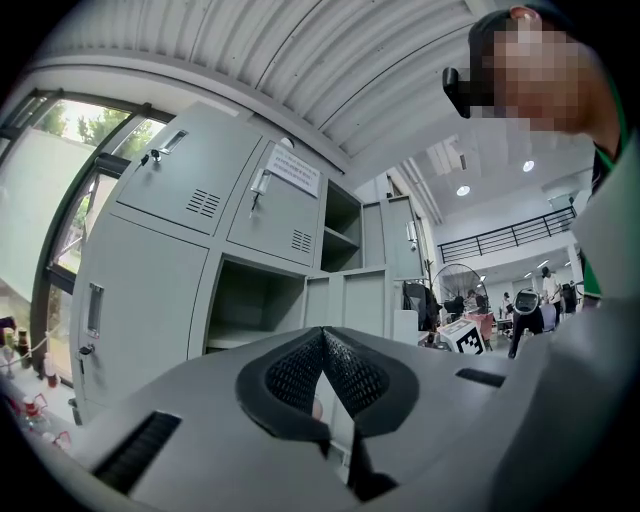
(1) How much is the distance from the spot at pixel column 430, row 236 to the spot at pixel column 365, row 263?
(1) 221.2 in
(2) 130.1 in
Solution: 1
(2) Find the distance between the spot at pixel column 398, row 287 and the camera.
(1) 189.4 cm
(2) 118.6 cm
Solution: 1
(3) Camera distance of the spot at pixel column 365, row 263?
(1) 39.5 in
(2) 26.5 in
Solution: 2
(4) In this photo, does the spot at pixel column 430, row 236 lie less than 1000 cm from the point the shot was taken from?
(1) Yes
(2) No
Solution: 1
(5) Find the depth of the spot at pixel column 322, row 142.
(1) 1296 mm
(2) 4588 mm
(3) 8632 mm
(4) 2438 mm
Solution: 1
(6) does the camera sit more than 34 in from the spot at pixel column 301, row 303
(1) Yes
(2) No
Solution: 2
